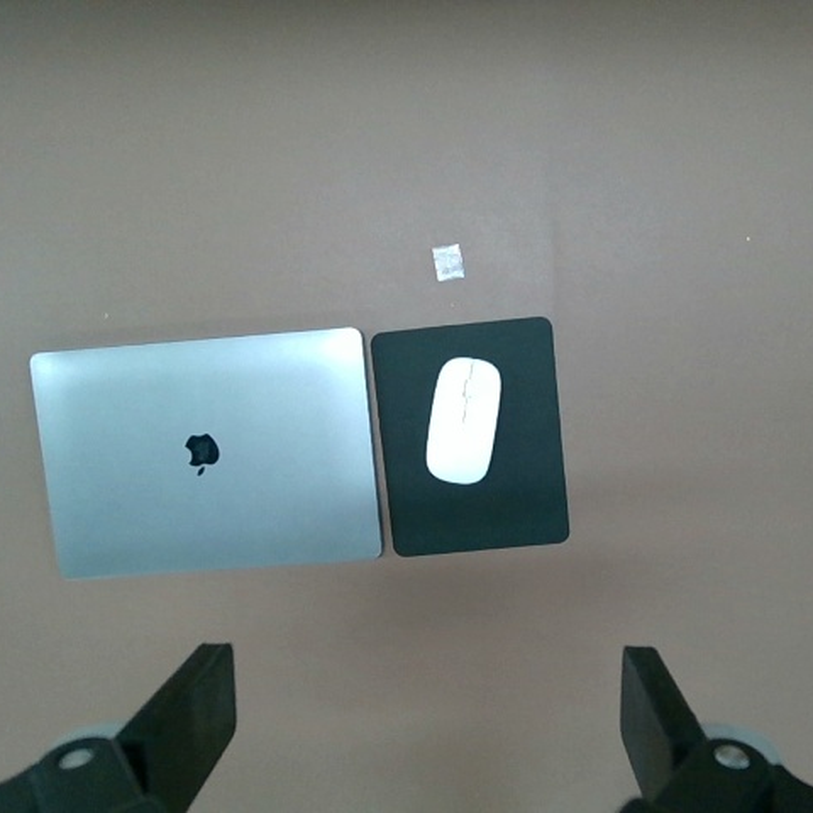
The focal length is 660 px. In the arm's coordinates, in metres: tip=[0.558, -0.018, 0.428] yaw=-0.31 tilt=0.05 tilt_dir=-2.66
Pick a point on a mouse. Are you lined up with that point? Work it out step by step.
Mouse: pixel (466, 422)
Where the gripper would land: (475, 426)
Gap right in the image ≈ -0.008 m
Gap up in the image ≈ 0.004 m
Image right, in the arm's axes = (cos(yaw), sin(yaw)) = (cos(-0.31), sin(-0.31)) = (0.952, -0.305)
Image up, in the arm's axes = (-sin(yaw), cos(yaw)) = (0.305, 0.952)
Move = gap right × image right + gap up × image up = -0.008 × (0.952, -0.305) + 0.004 × (0.305, 0.952) = (-0.006, 0.006) m
Target = tip + move = (0.558, -0.018) + (-0.006, 0.006) = (0.552, -0.012) m
Length of the move = √((-0.006)² + 0.006²) = 0.008 m
Lined up (within 0.02 m)? 0.008 < 0.02, so yes
